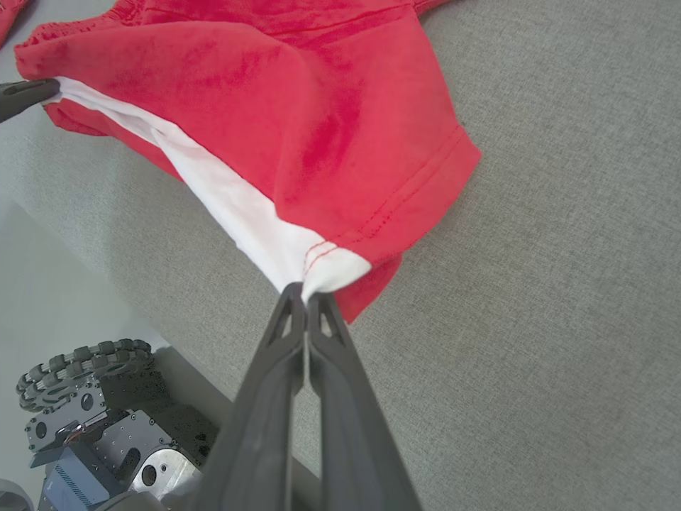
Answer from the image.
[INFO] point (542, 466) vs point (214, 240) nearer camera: Point (542, 466).
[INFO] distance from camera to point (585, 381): 7 inches.
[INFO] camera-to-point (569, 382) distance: 8 inches.
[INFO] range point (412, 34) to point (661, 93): 6 inches.
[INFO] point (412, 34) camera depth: 9 inches.
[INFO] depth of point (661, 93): 9 inches.
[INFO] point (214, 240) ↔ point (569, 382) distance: 10 inches.
